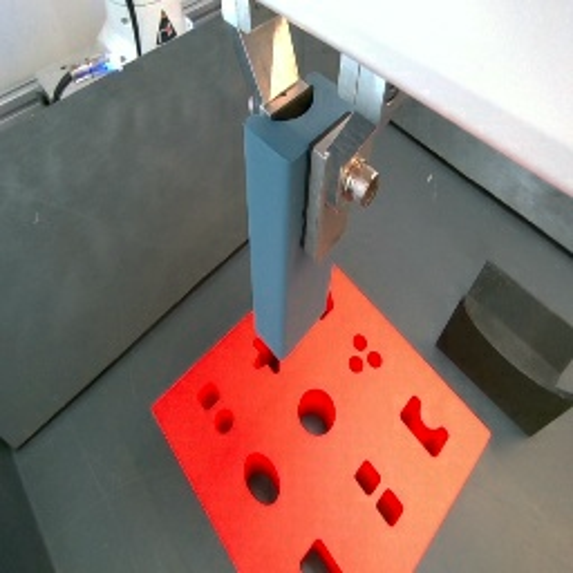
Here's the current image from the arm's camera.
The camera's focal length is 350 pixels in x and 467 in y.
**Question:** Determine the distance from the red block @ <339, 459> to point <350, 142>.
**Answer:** 25.2 centimetres

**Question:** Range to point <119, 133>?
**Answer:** 37.8 centimetres

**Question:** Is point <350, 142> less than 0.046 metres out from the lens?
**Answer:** nope

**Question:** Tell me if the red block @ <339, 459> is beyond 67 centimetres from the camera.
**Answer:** nope

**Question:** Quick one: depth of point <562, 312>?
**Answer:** 44.6 centimetres

